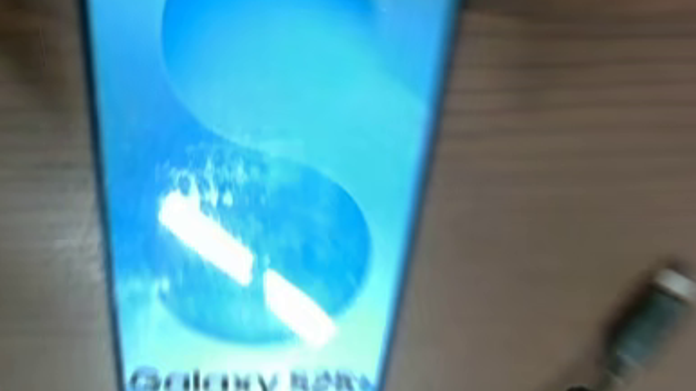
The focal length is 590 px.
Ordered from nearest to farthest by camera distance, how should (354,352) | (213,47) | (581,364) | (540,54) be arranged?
(213,47) < (540,54) < (354,352) < (581,364)

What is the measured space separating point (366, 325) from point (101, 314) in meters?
0.070

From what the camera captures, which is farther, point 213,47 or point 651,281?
point 651,281

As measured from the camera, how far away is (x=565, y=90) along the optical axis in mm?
142

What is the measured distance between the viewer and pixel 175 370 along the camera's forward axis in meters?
0.152

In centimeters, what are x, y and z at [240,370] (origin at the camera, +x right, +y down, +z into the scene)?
(-2.9, 4.8, 15.5)

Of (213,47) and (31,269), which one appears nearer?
(213,47)

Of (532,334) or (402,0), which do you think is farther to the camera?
(532,334)

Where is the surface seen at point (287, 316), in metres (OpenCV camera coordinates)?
(-0.016, 0.031, 0.149)

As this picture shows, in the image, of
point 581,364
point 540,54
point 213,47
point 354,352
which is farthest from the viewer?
point 581,364

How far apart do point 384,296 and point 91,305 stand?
0.076 metres

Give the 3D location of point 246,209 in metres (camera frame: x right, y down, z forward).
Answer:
(-0.023, 0.003, 0.132)

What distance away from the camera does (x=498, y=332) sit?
175 millimetres

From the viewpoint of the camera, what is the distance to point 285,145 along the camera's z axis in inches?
4.94

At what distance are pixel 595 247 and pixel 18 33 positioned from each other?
0.494ft

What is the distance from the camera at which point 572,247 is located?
0.165 metres

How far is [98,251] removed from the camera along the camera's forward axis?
13.8 centimetres

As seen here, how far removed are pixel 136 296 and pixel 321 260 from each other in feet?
0.152

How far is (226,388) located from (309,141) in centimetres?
7.6

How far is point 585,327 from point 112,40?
151 millimetres

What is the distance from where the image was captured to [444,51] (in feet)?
0.420

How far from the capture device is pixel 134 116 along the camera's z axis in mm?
117

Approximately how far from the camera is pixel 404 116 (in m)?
0.127
